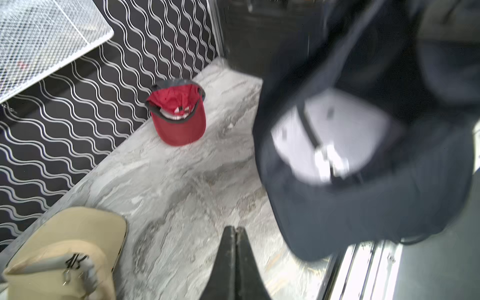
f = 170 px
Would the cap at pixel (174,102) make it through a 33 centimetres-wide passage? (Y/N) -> Y
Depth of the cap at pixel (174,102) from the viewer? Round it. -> ~61 centimetres
